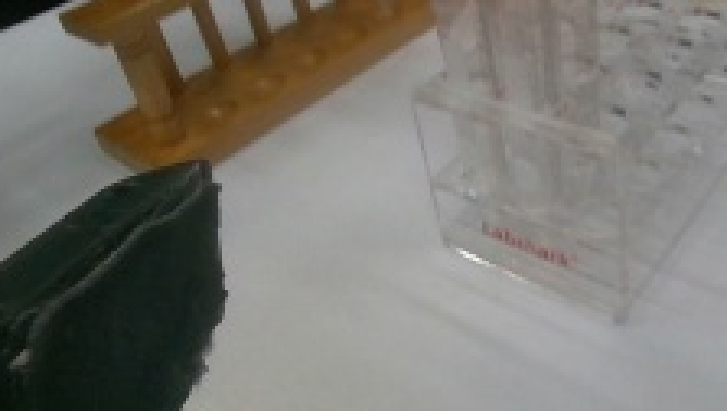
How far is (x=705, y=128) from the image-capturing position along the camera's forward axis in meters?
0.260

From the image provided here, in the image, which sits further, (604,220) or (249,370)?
(249,370)

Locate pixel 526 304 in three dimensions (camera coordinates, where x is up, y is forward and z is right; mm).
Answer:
(-35, 248, 58)

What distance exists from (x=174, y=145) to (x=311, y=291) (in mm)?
119

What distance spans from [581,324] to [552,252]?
2.6 cm

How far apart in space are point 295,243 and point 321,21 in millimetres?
180

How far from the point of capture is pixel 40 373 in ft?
0.209

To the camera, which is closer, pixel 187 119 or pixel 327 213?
pixel 327 213

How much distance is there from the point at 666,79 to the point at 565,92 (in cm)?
3.3

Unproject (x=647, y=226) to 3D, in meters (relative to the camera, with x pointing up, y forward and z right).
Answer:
(-0.008, 0.245, 0.102)

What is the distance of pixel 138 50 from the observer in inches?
12.70

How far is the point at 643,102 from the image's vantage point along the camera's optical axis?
0.207m

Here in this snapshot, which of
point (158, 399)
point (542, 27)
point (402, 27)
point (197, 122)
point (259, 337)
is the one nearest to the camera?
point (158, 399)

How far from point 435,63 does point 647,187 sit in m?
0.176

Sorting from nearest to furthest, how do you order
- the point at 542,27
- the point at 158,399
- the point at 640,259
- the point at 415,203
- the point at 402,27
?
1. the point at 158,399
2. the point at 542,27
3. the point at 640,259
4. the point at 415,203
5. the point at 402,27

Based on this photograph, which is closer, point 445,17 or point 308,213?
point 445,17

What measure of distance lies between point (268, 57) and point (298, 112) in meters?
0.048

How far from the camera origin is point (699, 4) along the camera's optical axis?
24.6 centimetres

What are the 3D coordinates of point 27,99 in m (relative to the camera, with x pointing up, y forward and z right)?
(0.066, 0.467, -0.201)

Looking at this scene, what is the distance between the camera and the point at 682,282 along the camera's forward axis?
0.238m

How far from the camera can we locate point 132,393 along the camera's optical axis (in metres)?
0.076

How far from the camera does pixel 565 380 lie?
0.725ft

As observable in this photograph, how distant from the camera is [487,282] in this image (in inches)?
10.27
